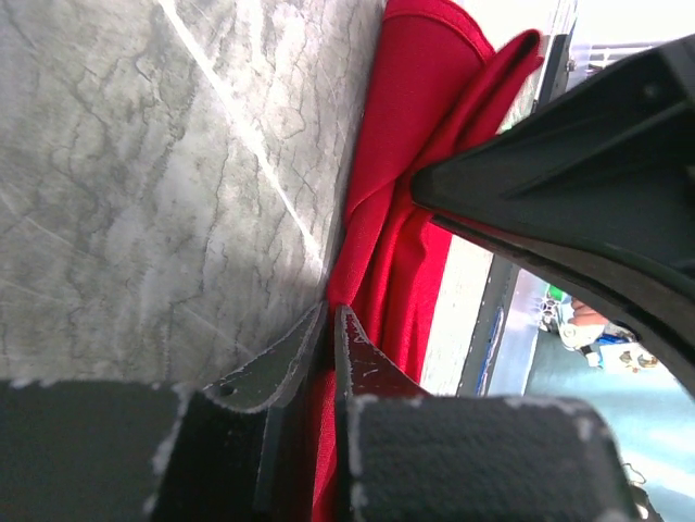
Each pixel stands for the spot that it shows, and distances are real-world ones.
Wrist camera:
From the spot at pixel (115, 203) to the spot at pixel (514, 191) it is ten centimetres.
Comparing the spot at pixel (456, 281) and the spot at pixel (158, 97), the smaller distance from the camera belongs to the spot at pixel (158, 97).
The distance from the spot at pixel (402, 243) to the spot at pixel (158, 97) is ten centimetres.
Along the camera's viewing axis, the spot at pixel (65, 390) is three centimetres out.
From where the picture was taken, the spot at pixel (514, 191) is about thirteen centimetres away.
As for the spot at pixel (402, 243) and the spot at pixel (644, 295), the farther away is the spot at pixel (402, 243).
